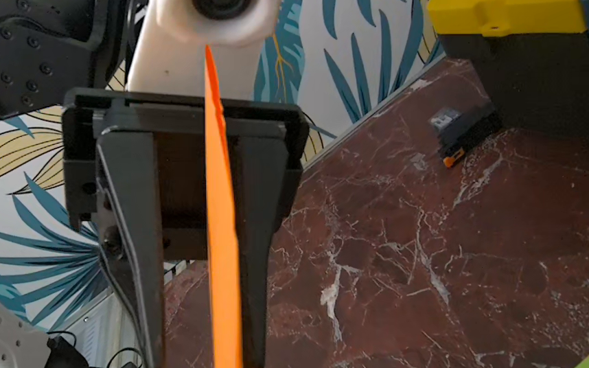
deeper of point 341,99 and point 573,141: point 341,99
camera-to-point 357,364 distance: 42.3 centimetres
distance camera to point 353,360: 42.8 centimetres
point 447,244 distance from viewpoint: 46.1 centimetres
